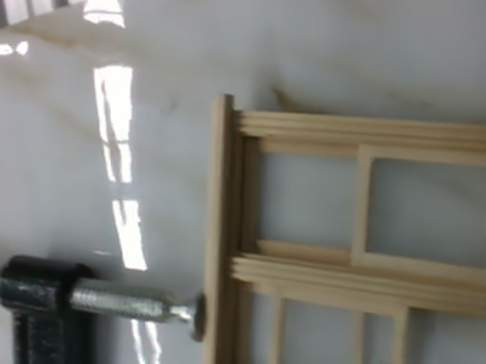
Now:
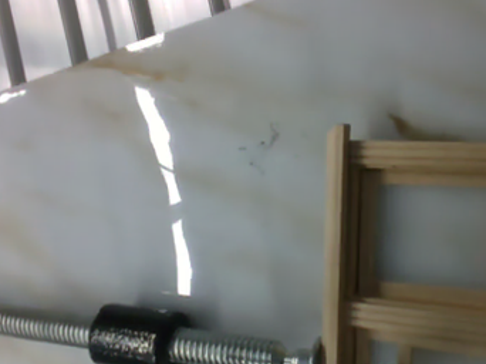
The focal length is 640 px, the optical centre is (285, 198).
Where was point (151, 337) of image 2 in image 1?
[54, 286]
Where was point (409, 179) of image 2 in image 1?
[284, 148]
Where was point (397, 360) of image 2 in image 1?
[271, 310]
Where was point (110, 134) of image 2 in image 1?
[26, 96]
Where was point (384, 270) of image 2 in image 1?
[260, 229]
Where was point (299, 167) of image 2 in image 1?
[193, 133]
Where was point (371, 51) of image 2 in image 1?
[258, 29]
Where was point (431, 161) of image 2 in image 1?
[300, 131]
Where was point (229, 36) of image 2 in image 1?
[136, 8]
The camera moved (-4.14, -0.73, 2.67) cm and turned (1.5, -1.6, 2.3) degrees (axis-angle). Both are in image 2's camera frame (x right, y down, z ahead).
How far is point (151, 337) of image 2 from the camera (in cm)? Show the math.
Match in image 1: (54, 286)
Lens distortion: small
With the camera's turn undone = (54, 286) rotated by (-1.5, 1.6, -2.3) degrees = (77, 311)
Disparity in x = 77 − 151 = -74 px
Pixels from centre = 77 − 285 = -208 px
Depth = (focal length × move right − pixels from centre × move ahead) ÷ disparity = (640 × (-4.14) − (-208) × 2.67) ÷ (-74) = (-2649.6 − (-555.36)) ÷ (-74) = -2094.24 ÷ (-74) = 28.3 cm
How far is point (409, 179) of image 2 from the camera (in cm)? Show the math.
Match in image 1: (284, 148)
Lens distortion: small
With the camera's turn undone = (284, 148) rotated by (-1.5, 1.6, -2.3) degrees = (300, 165)
Disparity in x = 300 − 409 = -109 px
Pixels from centre = 300 − 285 = 15 px
Depth = (focal length × move right − pixels from centre × move ahead) ÷ disparity = (640 × (-4.14) − 15 × 2.67) ÷ (-109) = (-2649.6 − 40.05) ÷ (-109) = -2689.65 ÷ (-109) = 24.7 cm
